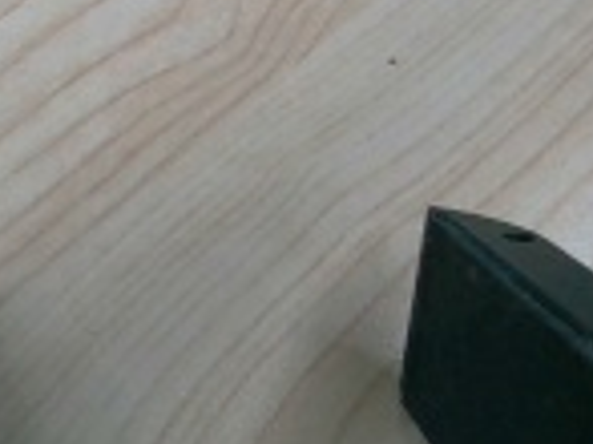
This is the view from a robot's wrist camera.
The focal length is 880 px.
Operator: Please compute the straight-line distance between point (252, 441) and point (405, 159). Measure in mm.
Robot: Best guess: 48 mm.
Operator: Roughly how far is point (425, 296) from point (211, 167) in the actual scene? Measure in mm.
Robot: It's about 42 mm.
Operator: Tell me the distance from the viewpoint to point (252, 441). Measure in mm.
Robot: Close to 104 mm.
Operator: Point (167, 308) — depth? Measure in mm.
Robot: The depth is 111 mm.
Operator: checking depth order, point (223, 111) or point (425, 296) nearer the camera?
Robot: The nearer one is point (425, 296).
